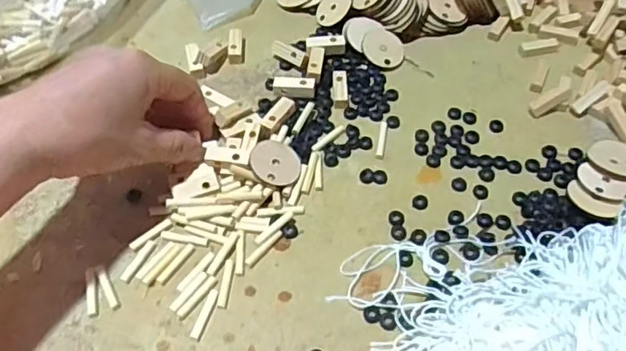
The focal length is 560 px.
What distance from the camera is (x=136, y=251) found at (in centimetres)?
35.2

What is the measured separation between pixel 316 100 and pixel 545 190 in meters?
0.172

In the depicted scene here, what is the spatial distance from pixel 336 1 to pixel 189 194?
0.215 m

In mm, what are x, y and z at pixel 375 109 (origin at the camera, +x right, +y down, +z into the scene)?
(46, -49, 416)

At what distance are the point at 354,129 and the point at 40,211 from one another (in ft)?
0.727

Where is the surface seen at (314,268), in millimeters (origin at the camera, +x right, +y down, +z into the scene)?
(1, 58, 347)

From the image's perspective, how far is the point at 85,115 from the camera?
11.34 inches

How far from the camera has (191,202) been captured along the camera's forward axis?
0.359 meters

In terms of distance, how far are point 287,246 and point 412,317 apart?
0.089 meters

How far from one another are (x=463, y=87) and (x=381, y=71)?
63 millimetres

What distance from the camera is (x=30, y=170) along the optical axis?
0.268 metres

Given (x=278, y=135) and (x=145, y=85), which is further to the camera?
(x=278, y=135)

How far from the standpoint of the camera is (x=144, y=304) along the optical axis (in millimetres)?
334

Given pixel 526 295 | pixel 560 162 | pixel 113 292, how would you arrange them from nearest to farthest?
pixel 526 295, pixel 113 292, pixel 560 162

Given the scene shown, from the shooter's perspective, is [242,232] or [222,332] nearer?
[222,332]

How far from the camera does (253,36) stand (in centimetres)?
46.6

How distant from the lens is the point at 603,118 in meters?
0.402

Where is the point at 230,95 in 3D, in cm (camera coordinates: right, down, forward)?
(-6.3, -6.2, 43.0)

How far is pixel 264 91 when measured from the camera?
16.94 inches

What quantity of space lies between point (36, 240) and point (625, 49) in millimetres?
445

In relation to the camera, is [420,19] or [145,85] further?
[420,19]

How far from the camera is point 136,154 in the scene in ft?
1.042

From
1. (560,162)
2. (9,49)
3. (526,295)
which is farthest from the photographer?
(9,49)
